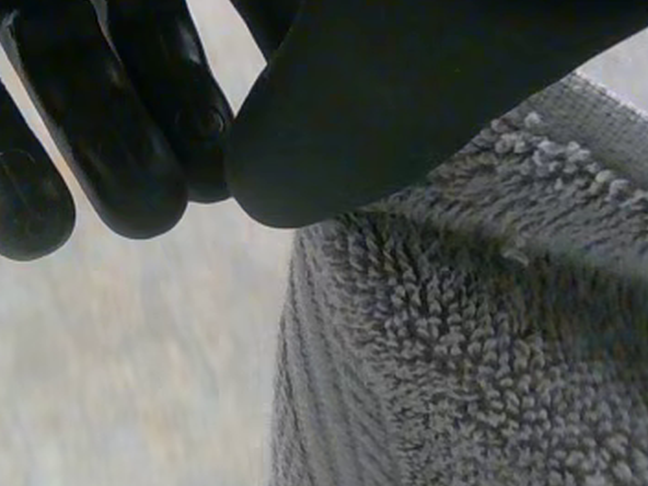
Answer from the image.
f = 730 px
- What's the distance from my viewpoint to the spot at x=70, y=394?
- From where the picture was taken, the spot at x=70, y=394 is about 67.6 centimeters away.
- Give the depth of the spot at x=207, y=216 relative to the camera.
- The depth of the spot at x=207, y=216 is 70.2 centimeters.
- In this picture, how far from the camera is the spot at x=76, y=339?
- From the lens, the spot at x=76, y=339 is about 67.8 centimeters away.
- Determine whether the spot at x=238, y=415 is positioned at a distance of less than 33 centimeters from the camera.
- no
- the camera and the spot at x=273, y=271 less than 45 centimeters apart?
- no
